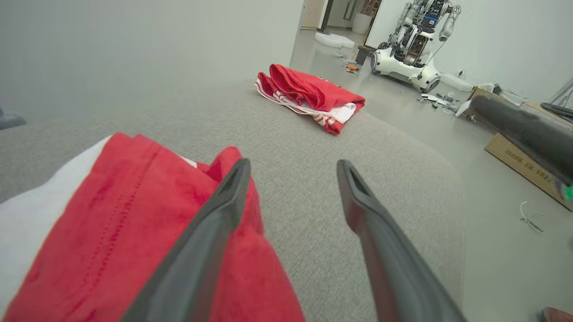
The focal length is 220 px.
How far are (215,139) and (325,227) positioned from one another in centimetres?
16.7

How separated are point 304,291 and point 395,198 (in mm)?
181

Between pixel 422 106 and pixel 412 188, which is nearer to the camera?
pixel 412 188

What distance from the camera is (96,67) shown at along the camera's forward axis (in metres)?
0.490

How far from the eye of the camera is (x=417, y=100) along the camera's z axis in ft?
6.310

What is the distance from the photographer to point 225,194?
0.263 ft

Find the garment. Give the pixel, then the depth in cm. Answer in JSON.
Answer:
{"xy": [112, 218], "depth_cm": 9.8}

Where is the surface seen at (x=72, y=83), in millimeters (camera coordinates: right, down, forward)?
(-485, -159, 471)

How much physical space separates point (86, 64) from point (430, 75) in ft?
7.887

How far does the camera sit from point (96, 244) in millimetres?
90

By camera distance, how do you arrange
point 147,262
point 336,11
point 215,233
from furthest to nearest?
point 336,11
point 147,262
point 215,233

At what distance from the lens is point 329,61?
2.307 m

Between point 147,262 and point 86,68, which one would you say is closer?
point 147,262

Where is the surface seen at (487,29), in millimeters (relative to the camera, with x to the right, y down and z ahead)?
(2087, -1290, 2142)

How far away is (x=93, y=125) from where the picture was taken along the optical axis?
0.806 ft

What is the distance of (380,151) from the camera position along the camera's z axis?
362 mm

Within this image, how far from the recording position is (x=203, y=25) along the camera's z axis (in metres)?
0.634

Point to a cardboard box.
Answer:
(523, 161)

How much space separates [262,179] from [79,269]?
0.166 m
